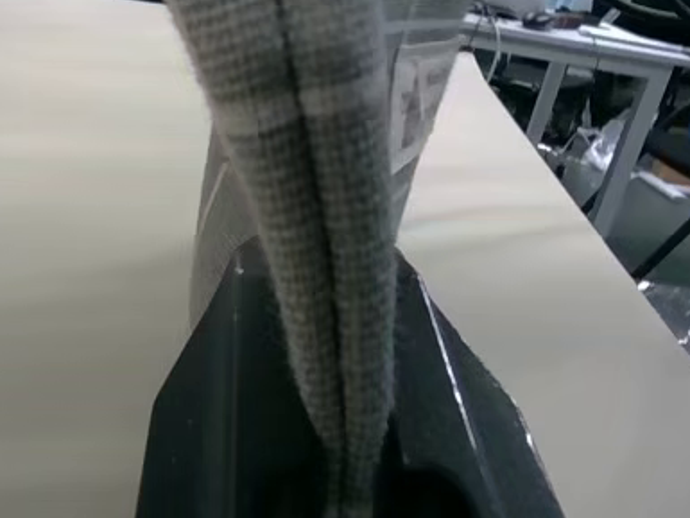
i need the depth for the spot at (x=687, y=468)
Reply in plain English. The distance between the camera and the spot at (x=687, y=468) comes out to 7.4 inches.
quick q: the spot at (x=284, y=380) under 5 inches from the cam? Yes
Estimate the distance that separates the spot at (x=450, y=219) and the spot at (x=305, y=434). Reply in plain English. The spot at (x=450, y=219) and the spot at (x=305, y=434) are 9.9 inches apart.
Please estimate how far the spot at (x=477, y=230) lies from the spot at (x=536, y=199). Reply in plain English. The distance from the spot at (x=477, y=230) to the spot at (x=536, y=199) is 2.5 inches.
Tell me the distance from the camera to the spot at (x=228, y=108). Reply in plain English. The camera depth at the spot at (x=228, y=108) is 2.3 inches.
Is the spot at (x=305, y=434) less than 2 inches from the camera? No
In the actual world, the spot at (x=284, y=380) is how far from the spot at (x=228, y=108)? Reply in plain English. The 3D distance between the spot at (x=284, y=380) and the spot at (x=228, y=108) comes to 1.0 inches.
